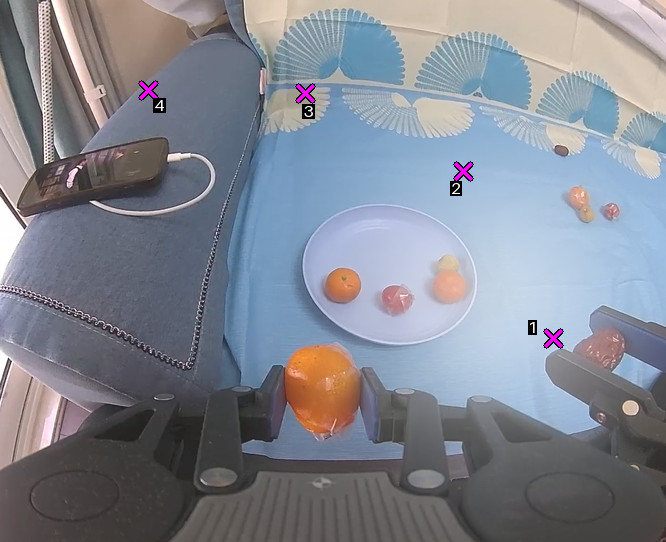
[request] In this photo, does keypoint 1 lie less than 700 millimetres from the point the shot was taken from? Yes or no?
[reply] yes
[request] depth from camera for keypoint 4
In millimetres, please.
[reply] 415 millimetres
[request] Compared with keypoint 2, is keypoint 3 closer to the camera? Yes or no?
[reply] no
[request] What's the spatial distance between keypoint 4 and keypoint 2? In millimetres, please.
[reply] 510 millimetres
